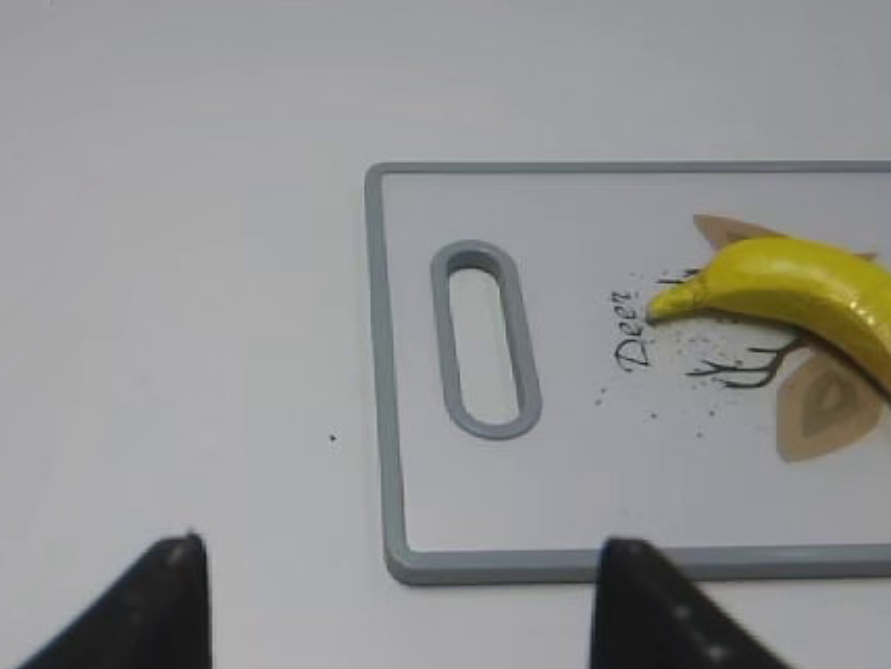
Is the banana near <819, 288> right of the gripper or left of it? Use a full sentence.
To grasp the banana near <819, 288>, the jaws have to slide right.
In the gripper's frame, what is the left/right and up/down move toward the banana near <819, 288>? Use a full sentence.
The sideways and vertical offset from the gripper's axis to the banana near <819, 288> is 17.8 centimeters to the right and 5.6 centimeters down.
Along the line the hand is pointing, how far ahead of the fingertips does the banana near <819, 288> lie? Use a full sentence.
The axial distance from the jaws to the banana near <819, 288> is 30.9 centimeters.
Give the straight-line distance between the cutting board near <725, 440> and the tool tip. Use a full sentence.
The gap from the gripper tips to the cutting board near <725, 440> is around 32.1 centimeters.
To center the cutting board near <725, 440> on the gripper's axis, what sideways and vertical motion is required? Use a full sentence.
In the gripper frame, pointing the fingers straight at the cutting board near <725, 440> calls for a shift of 13.4 centimeters to the right and 10.8 centimeters down.
